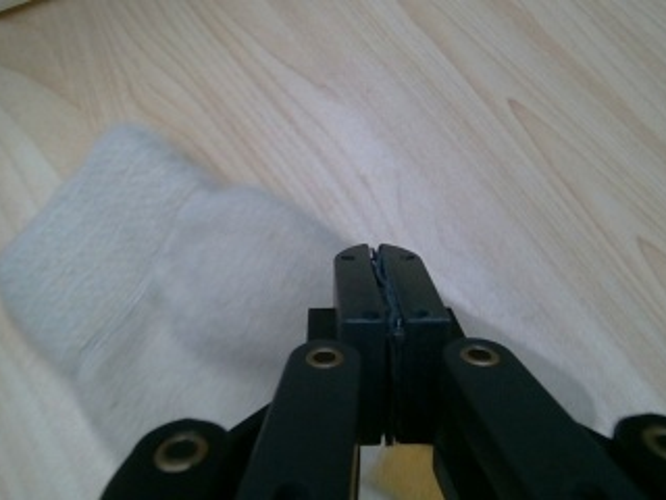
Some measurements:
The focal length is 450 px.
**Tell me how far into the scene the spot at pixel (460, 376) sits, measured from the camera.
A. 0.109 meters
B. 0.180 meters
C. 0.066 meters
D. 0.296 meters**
C

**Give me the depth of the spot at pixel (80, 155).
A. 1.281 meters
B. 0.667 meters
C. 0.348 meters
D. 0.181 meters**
D

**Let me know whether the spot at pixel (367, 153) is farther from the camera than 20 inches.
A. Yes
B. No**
B

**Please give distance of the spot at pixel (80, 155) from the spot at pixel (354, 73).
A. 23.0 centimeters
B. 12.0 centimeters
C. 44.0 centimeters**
B

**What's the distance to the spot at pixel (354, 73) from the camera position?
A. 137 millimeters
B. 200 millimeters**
B

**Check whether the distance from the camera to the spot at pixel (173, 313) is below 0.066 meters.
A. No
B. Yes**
A

